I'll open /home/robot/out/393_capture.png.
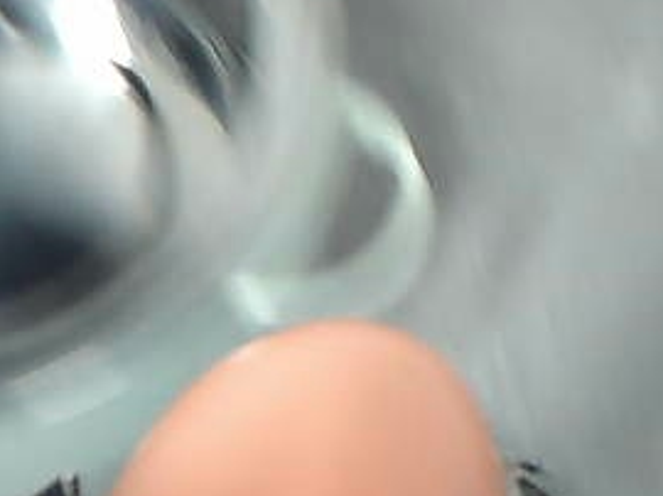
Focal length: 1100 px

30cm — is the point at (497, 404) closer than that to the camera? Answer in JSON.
{"value": false}
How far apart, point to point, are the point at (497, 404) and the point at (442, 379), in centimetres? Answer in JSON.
{"value_cm": 29.4}
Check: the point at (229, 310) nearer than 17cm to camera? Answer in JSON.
{"value": false}
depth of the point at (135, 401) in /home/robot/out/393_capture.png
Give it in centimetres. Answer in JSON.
{"value_cm": 28.8}
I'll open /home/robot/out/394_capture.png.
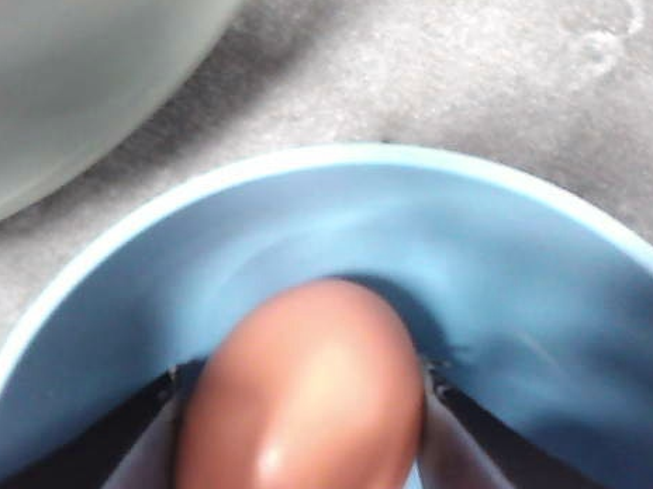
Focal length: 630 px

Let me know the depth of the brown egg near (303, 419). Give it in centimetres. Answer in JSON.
{"value_cm": 10.2}
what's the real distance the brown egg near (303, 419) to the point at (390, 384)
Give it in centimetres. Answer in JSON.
{"value_cm": 1.7}
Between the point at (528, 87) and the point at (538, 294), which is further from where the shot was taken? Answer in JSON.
{"value": "point at (528, 87)"}
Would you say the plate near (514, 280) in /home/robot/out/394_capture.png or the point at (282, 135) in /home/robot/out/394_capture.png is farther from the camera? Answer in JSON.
{"value": "point at (282, 135) in /home/robot/out/394_capture.png"}
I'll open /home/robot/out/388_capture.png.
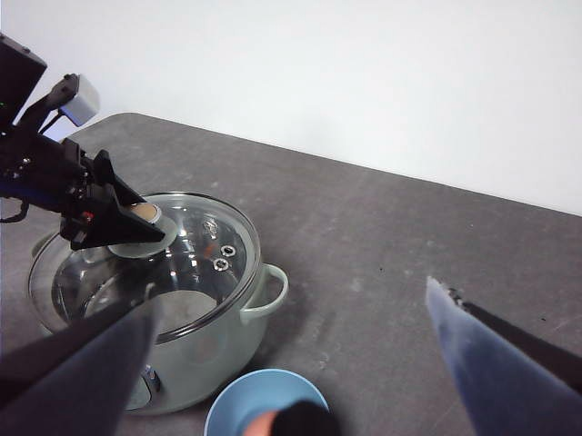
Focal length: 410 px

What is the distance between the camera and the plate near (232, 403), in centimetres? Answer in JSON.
{"value_cm": 41.4}
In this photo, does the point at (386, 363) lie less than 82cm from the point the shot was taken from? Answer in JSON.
{"value": true}
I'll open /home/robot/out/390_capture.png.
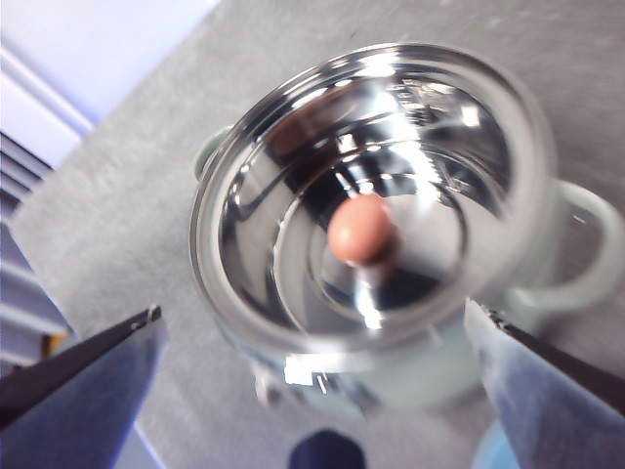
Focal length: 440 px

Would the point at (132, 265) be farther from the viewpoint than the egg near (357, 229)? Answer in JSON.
{"value": true}
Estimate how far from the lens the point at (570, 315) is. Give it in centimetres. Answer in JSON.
{"value_cm": 31.3}
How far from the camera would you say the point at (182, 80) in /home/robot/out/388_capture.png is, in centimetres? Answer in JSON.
{"value_cm": 92.5}
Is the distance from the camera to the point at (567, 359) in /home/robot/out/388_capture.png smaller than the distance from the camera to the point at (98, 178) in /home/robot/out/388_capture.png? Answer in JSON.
{"value": true}
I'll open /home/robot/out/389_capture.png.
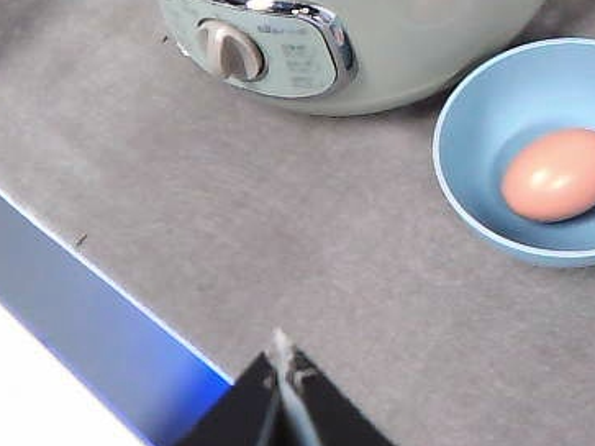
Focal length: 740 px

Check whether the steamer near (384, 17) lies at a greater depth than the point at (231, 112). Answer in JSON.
{"value": false}
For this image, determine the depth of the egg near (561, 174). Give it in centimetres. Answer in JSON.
{"value_cm": 36.3}
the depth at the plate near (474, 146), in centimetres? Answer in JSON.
{"value_cm": 39.5}
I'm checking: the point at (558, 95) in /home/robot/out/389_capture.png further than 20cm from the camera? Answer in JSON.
{"value": true}
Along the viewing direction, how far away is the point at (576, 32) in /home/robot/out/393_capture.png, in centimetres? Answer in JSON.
{"value_cm": 47.0}
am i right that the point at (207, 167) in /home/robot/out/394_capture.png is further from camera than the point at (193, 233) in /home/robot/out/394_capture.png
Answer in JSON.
{"value": true}
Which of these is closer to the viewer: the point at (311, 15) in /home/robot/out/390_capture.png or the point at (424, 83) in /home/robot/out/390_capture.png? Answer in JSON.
{"value": "point at (424, 83) in /home/robot/out/390_capture.png"}
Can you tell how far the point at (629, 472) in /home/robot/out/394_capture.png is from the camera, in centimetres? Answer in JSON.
{"value_cm": 10.7}
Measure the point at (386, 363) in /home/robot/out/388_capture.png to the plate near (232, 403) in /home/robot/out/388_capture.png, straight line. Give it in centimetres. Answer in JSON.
{"value_cm": 19.1}
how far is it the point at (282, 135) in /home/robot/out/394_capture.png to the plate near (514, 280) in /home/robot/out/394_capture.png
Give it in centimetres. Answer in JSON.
{"value_cm": 6.7}
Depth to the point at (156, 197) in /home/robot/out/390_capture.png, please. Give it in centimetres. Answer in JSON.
{"value_cm": 55.7}
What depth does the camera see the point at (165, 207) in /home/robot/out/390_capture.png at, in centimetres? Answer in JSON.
{"value_cm": 54.2}
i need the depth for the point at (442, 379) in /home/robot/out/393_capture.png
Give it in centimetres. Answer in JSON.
{"value_cm": 12.5}
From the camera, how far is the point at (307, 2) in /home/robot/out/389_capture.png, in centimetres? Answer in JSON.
{"value_cm": 34.5}
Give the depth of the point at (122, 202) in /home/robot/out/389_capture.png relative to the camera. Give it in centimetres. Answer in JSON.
{"value_cm": 46.2}
